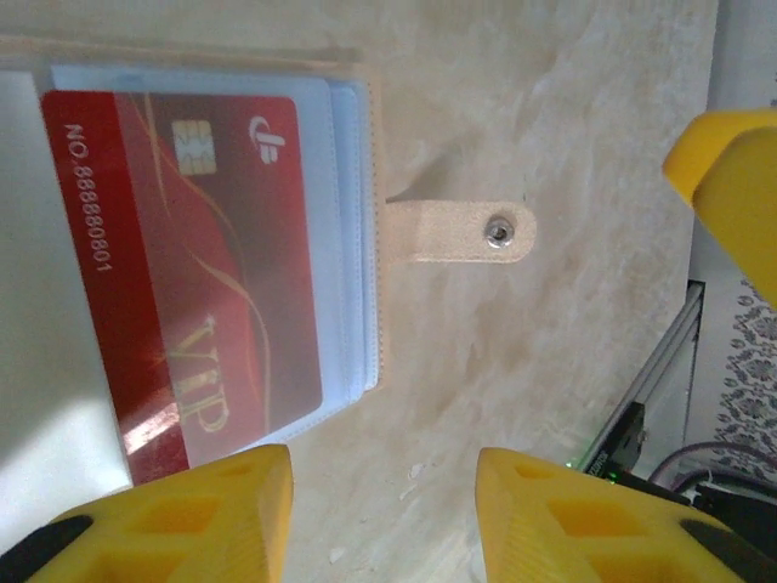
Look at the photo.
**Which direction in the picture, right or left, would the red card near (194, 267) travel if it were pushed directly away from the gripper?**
left

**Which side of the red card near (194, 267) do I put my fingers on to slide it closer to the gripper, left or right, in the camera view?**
left

